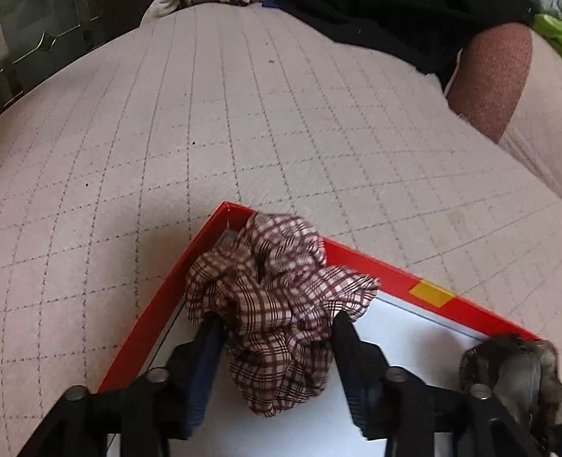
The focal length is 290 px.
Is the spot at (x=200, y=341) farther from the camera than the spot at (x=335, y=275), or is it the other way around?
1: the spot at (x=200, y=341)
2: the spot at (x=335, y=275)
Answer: 2: the spot at (x=335, y=275)
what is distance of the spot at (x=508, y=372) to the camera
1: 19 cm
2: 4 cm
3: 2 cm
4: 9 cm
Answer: 4: 9 cm
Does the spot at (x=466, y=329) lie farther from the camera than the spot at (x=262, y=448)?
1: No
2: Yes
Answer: 2: Yes
